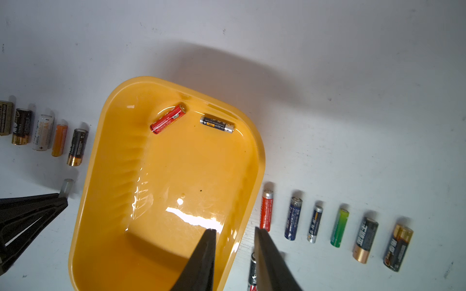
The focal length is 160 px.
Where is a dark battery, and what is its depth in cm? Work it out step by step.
Position in the image: (217, 123)
Opposite edges: (200, 118), (234, 129)
Apparent size = √((234 - 200)² + (129 - 118)²) = 36 px
Real size ≈ 4.3 cm
Depth = focal length × real size / apparent size = 160 × 4.3 / 36 = 19.1 cm
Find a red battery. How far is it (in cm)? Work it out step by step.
Position in the image: (168, 119)
Opposite edges: (151, 131), (183, 107)
Apparent size = √((183 - 151)² + (131 - 107)²) = 40 px
Real size ≈ 4.9 cm
Depth = focal length × real size / apparent size = 160 × 4.9 / 40 = 19.6 cm
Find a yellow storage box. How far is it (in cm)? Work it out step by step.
Position in the image: (262, 161)
Opposite edges: (86, 177), (250, 215)
Apparent size = √((250 - 86)² + (215 - 177)²) = 168 px
Real size ≈ 16.4 cm
Depth = focal length × real size / apparent size = 160 × 16.4 / 168 = 15.6 cm
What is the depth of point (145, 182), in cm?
22.3
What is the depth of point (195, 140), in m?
0.210
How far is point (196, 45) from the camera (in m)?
0.204
